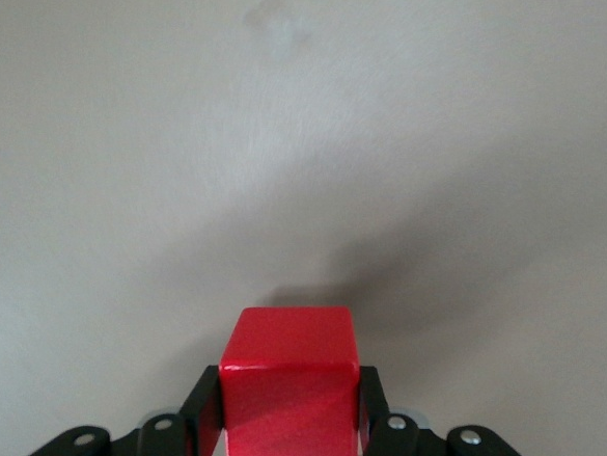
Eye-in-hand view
Q: Is the separation between the point at (27, 303) and the camera under 10 centimetres? Format: JSON
A: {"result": false}
Q: Locate the red block with one point. Format: JSON
A: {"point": [288, 381]}
Q: Which is the far one, the point at (259, 424) or the point at (230, 84)? Format: JSON
A: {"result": "point at (230, 84)"}
